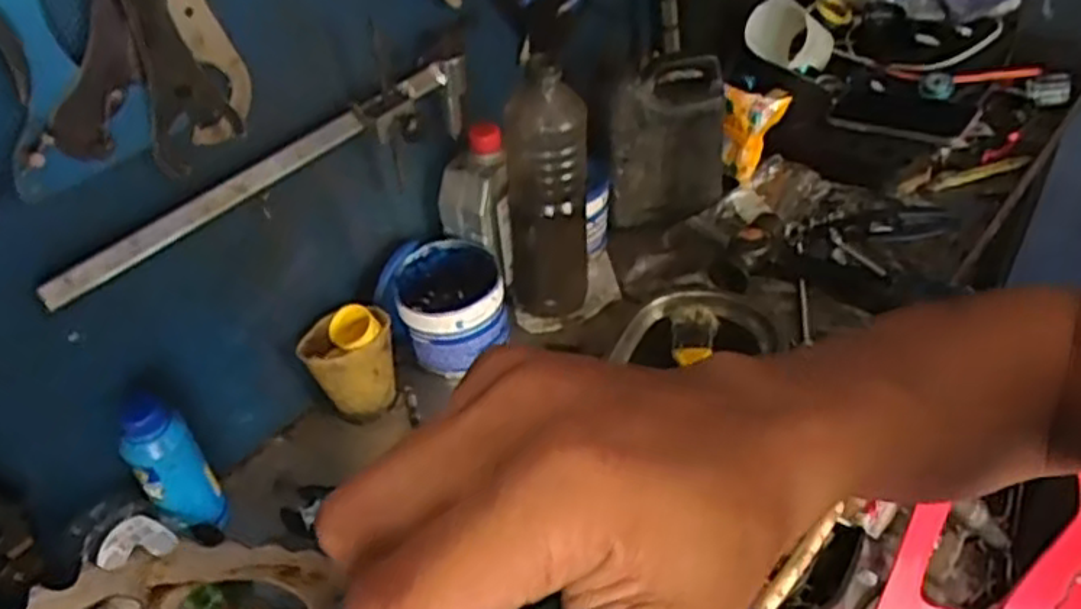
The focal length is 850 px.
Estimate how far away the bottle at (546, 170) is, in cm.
79.6
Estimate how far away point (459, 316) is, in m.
0.781
